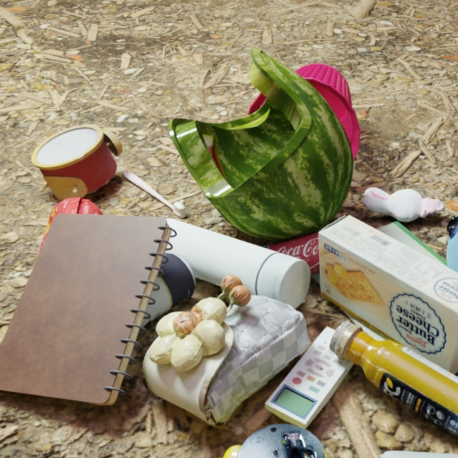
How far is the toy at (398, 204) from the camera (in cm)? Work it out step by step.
Opposite edges: (362, 203), (444, 207)
Physical span across the view ≈ 12.6 cm
Span in the image = sqrt((444 - 362)^2 + (207 - 203)^2) = 82 px
Focal length ≈ 640 px
Distance from the camera = focal length * physical span / span in the image = 640 * 12.6 / 82 = 98.3 cm
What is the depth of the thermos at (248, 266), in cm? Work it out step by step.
Opposite edges: (170, 242), (308, 287)
Physical span across the view ≈ 18.9 cm
Span in the image = sqrt((308 - 170)^2 + (287 - 242)^2) = 145 px
Distance from the camera = focal length * physical span / span in the image = 640 * 18.9 / 145 = 83.4 cm
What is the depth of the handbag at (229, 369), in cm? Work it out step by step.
Opposite edges: (147, 349), (305, 349)
Physical span across the view ≈ 17.2 cm
Span in the image = 305 - 147 = 158 px
Distance from the camera = focal length * physical span / span in the image = 640 * 17.2 / 158 = 69.7 cm
